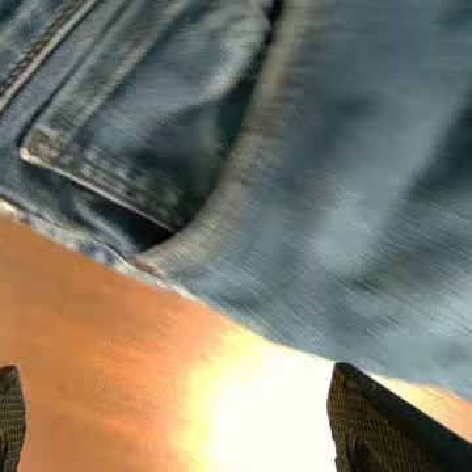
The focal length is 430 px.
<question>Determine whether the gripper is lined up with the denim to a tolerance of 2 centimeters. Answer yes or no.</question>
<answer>no</answer>
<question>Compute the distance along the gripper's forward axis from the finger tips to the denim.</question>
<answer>approximately 9.7 centimeters</answer>
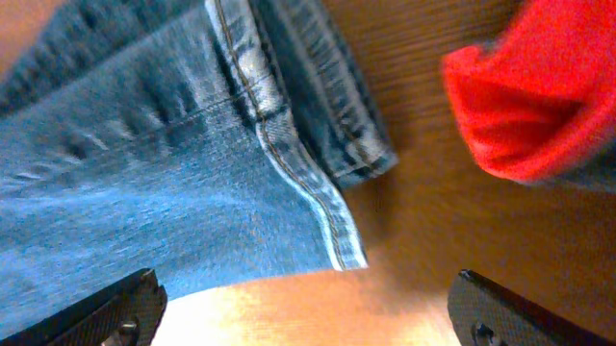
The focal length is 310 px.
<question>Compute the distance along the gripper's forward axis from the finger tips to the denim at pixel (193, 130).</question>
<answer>approximately 5.3 centimeters</answer>
